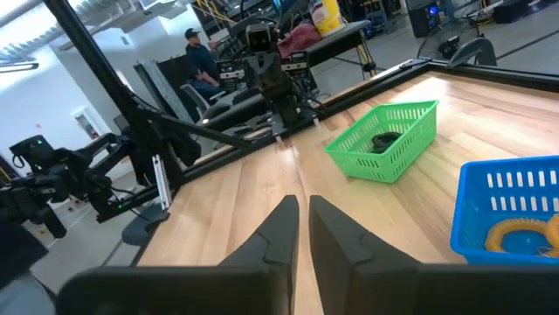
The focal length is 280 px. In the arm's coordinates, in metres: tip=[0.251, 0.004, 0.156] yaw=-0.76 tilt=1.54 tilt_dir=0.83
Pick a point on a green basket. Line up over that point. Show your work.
Green basket: at (354, 160)
Spot straight below the gripper: below the image
Error right in the image ≈ 0.048 m
Error up in the image ≈ 0.276 m
Image right, in the arm's axes = (cos(yaw), sin(yaw)) = (cos(-0.76), sin(-0.76)) = (0.725, -0.689)
Image up, in the arm's axes = (-sin(yaw), cos(yaw)) = (0.689, 0.725)
Move = error right × image right + error up × image up = 0.048 × (0.725, -0.689) + 0.276 × (0.689, 0.725) = (0.225, 0.167) m
Goal = tip + move = (0.251, 0.004) + (0.225, 0.167) = (0.476, 0.171) m
Distance to move = √(0.225² + 0.167²) = 0.280 m
Lined up to begin with (within 0.02 m)? 0.280 ≥ 0.02, so no
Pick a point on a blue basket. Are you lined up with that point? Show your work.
Blue basket: at (507, 187)
Spot straight below the gripper: below the image
Error right in the image ≈ 0.157 m
Error up in the image ≈ 0.135 m
Image right, in the arm's axes = (cos(yaw), sin(yaw)) = (cos(-0.76), sin(-0.76)) = (0.725, -0.689)
Image up, in the arm's axes = (-sin(yaw), cos(yaw)) = (0.689, 0.725)
Move = error right × image right + error up × image up = 0.157 × (0.725, -0.689) + 0.135 × (0.689, 0.725) = (0.207, -0.010) m
Goal = tip + move = (0.251, 0.004) + (0.207, -0.010) = (0.458, -0.006) m
Distance to move = √(0.207² + (-0.010)²) = 0.207 m
Lined up (within 0.02 m)? 0.207 ≥ 0.02, so no
